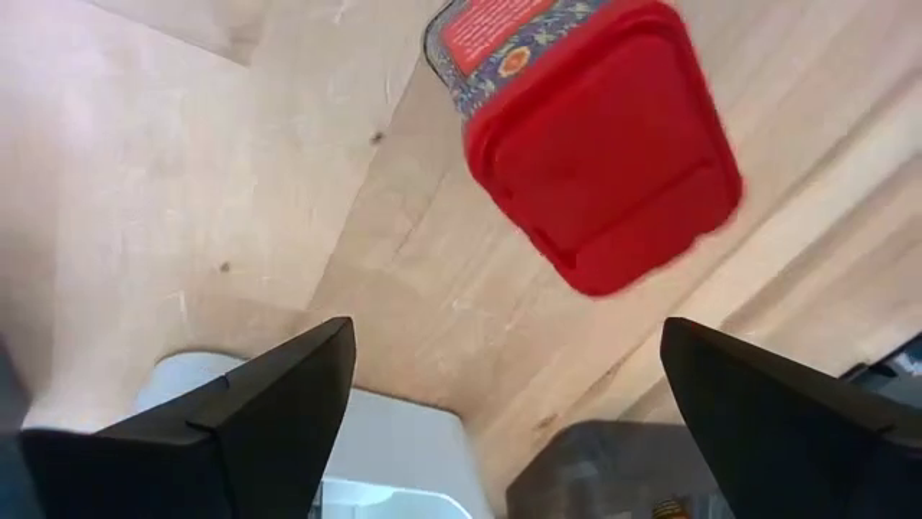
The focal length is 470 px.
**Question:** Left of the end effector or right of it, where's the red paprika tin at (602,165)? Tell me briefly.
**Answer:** I'd say right.

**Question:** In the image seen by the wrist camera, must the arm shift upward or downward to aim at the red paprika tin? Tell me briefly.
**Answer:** Up.

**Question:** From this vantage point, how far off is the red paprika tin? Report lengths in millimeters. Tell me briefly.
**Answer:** That's 93 mm.

